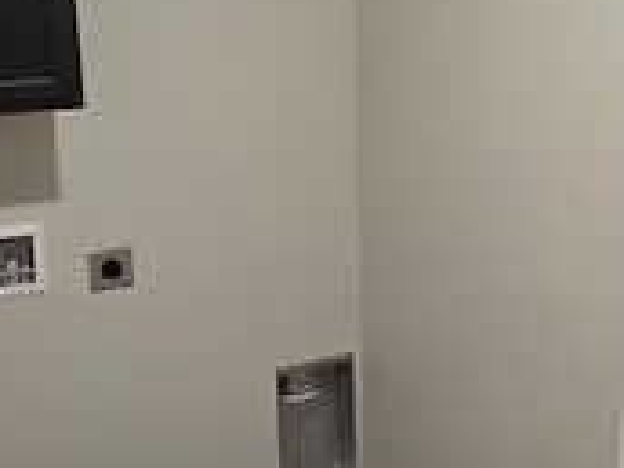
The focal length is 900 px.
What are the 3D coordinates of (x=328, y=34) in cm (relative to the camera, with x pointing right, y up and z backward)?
(5, 56, -252)

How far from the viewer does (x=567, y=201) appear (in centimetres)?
186

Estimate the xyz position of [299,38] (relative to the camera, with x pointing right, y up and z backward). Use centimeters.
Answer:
(-3, 54, -249)

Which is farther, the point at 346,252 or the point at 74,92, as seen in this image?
the point at 346,252

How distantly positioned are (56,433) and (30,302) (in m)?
0.38

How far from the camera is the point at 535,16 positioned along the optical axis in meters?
1.87

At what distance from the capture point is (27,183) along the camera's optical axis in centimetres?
227

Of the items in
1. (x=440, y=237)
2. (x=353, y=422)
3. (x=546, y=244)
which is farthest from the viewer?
(x=353, y=422)

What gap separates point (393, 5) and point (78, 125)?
2.83 feet

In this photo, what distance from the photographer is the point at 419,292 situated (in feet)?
8.14

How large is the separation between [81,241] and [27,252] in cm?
14

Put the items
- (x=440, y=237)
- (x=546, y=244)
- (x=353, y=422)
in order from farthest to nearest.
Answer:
(x=353, y=422) → (x=440, y=237) → (x=546, y=244)

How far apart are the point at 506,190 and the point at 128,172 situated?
3.21 feet

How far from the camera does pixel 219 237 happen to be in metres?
2.54

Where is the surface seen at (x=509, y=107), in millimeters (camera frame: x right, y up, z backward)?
(446, 283, -1991)

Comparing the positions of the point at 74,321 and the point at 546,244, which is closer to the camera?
the point at 546,244

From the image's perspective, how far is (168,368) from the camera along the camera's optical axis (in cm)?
258

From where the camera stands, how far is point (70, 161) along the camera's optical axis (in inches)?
91.0

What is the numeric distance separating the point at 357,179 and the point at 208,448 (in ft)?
2.97

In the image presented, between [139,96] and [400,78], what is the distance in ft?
2.23

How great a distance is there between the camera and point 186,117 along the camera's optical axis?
2.41 meters

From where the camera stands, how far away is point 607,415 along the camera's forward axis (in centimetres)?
185

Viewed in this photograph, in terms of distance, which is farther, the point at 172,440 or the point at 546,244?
the point at 172,440
